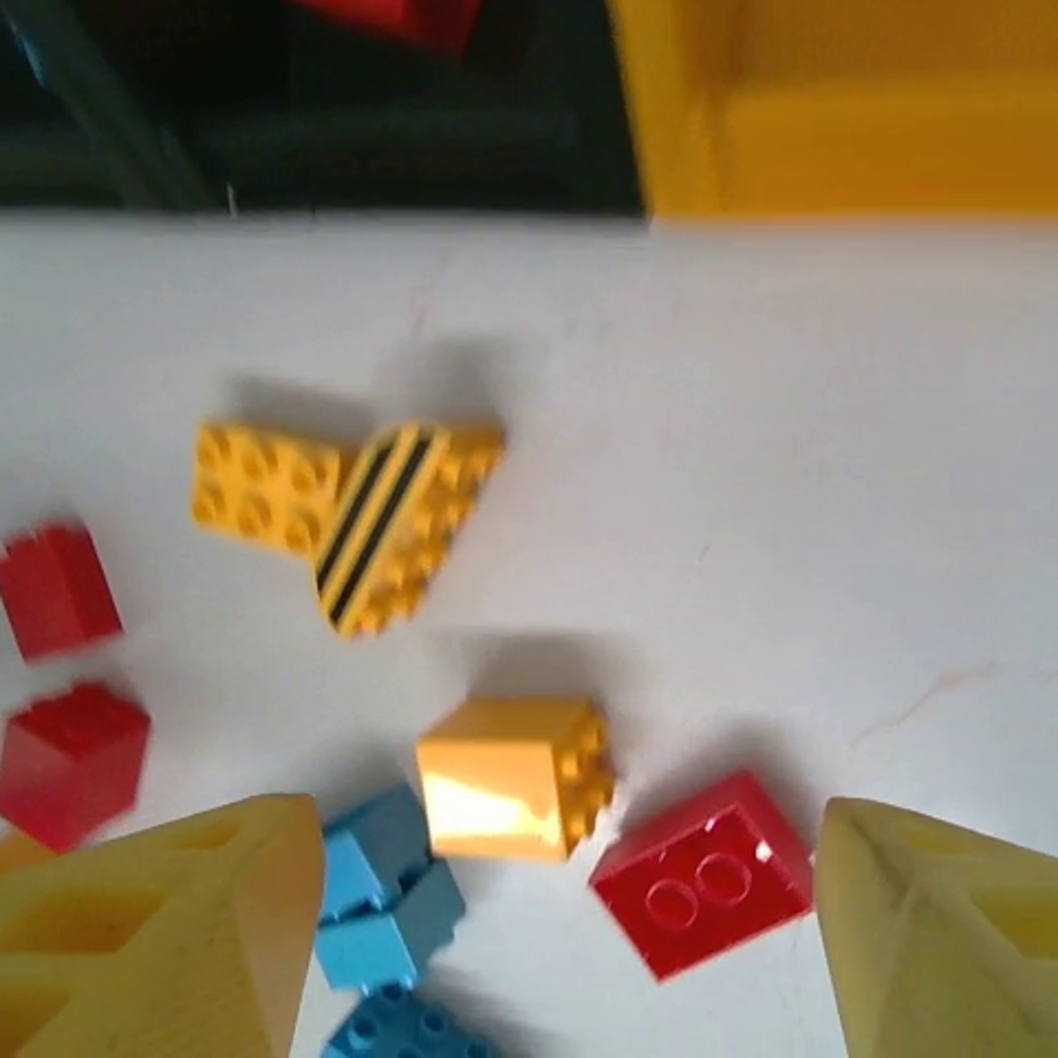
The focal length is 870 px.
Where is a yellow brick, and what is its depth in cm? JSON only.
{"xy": [514, 770], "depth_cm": 21.5}
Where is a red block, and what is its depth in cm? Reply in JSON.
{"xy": [710, 871], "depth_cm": 21.3}
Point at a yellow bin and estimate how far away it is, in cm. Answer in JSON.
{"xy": [774, 109], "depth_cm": 15.7}
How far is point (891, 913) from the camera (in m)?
0.075
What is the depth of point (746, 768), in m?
0.228
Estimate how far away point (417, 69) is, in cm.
22.1
